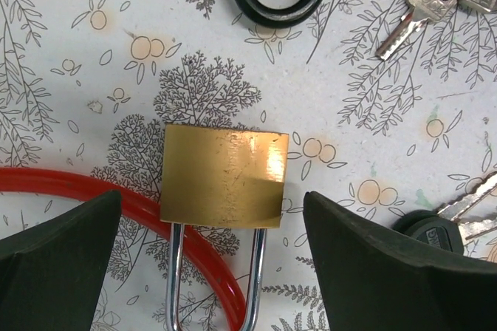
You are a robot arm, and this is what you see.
**Question:** Grasp planning: width of the brass padlock at <223, 179>, in cm?
**Answer:** Approximately 5.5 centimeters.

**Question:** how far between the small silver key at <451, 212> and the brass padlock at <223, 179>
[cm]
**Answer:** Approximately 11.7 centimeters.

